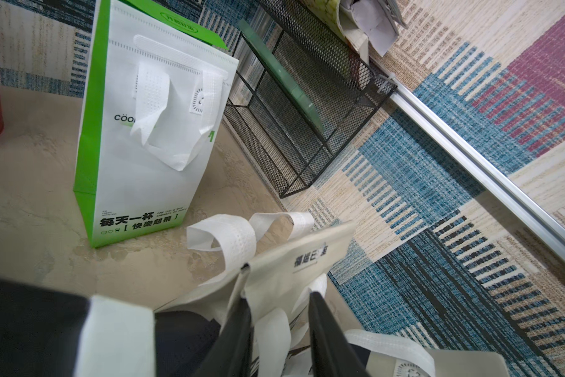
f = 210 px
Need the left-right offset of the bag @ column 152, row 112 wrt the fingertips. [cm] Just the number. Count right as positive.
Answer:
-12.5
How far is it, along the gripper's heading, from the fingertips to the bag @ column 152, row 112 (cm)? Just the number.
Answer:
14.6
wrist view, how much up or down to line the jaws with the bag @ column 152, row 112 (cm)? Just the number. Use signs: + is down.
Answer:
-5.7
